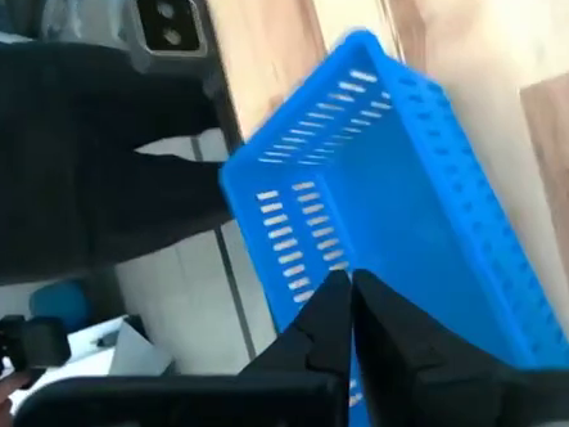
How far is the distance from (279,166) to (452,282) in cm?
10.5

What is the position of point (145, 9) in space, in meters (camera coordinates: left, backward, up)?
(0.087, -0.268, 0.129)

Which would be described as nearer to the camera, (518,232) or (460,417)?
(460,417)

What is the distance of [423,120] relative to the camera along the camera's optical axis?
0.461 feet

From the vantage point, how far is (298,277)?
223mm

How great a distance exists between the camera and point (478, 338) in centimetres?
18.6

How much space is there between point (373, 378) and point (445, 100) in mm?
130

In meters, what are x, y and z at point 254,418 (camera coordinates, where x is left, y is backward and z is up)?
(0.002, -0.035, -0.017)

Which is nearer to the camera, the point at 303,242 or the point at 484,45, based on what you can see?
the point at 484,45

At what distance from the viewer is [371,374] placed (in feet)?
0.26

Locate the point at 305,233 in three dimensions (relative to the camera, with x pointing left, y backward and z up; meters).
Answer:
(-0.012, -0.231, -0.011)

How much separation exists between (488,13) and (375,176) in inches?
3.44

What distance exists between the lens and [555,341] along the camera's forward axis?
0.14 meters

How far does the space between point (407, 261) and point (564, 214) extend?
0.08 meters

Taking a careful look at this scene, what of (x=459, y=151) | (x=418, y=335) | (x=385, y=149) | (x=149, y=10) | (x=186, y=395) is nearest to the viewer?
(x=186, y=395)

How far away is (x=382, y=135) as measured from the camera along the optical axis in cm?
20.4

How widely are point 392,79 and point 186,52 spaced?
0.18 metres

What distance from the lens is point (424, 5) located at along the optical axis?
6.87 inches

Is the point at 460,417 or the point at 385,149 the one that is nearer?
the point at 460,417

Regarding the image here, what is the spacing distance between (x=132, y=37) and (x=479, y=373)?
0.27 metres

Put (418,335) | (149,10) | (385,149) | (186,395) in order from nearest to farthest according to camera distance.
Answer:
(186,395) < (418,335) < (385,149) < (149,10)

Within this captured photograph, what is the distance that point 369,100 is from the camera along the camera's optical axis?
0.18 m

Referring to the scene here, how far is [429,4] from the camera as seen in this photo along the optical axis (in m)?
0.17
